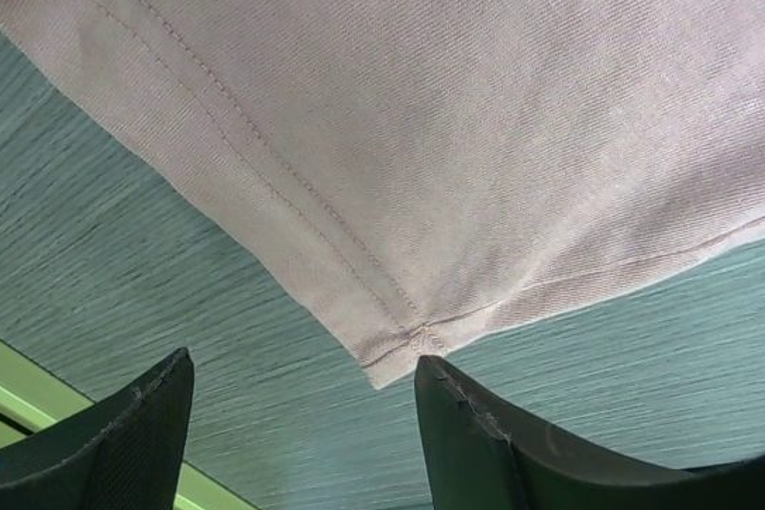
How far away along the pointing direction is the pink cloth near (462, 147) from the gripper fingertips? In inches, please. 0.8 in
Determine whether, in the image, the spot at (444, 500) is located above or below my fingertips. Below
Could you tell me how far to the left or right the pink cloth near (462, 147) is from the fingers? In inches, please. Right 1.4 in
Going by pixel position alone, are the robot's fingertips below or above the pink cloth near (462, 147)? Below
